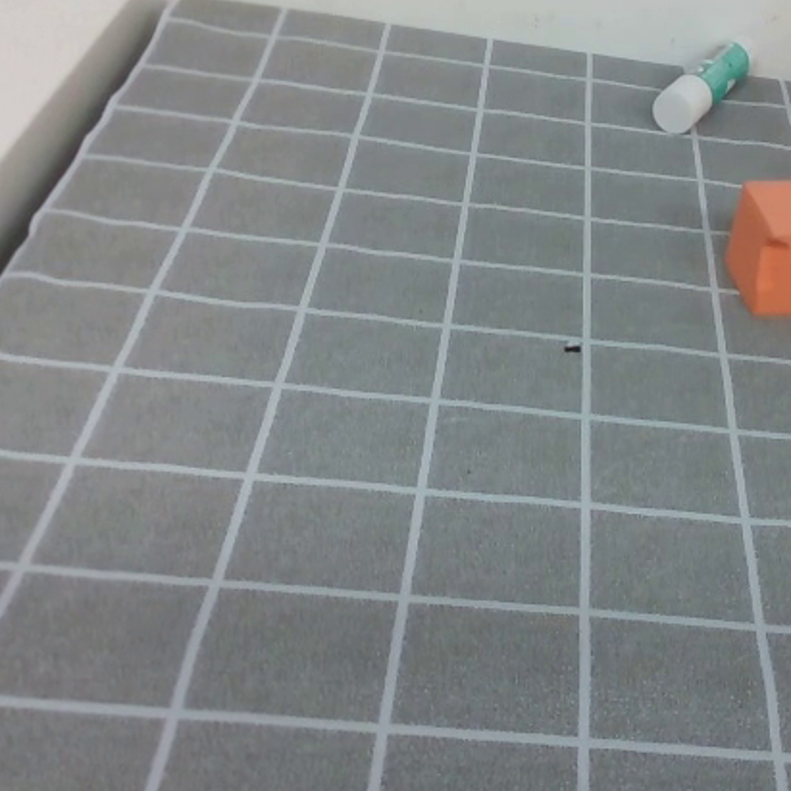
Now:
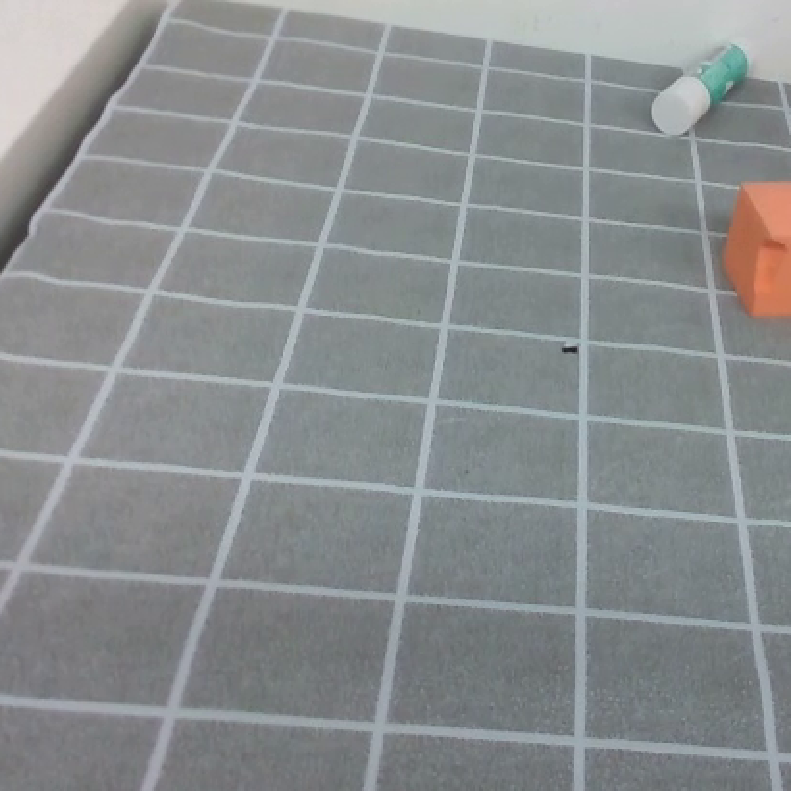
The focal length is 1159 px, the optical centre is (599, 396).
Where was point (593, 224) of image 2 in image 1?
[596, 223]
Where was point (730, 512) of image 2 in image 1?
[734, 512]
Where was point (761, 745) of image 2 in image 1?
[766, 746]
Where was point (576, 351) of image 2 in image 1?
[579, 350]
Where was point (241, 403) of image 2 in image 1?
[243, 403]
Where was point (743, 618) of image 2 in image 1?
[748, 618]
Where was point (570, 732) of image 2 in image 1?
[575, 732]
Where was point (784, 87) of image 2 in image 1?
[785, 85]
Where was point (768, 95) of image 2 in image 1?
[770, 93]
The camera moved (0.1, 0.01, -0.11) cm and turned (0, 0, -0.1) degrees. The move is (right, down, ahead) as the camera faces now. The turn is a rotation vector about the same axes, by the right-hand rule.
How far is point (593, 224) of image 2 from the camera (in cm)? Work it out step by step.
In image 1: (596, 223)
Lens distortion: small
Without the rotation = (596, 223) rotated by (0, 0, 0.1) degrees = (596, 223)
Shift in x = 596 - 593 = 3 px, too small to triangulate
Depth ≈ 48.0 cm
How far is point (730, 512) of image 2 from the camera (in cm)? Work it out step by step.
In image 1: (734, 512)
Lens distortion: small
Without the rotation = (734, 512) rotated by (0, 0, 0.1) degrees = (734, 512)
Shift in x = 734 - 730 = 4 px, too small to triangulate
Depth ≈ 36.5 cm
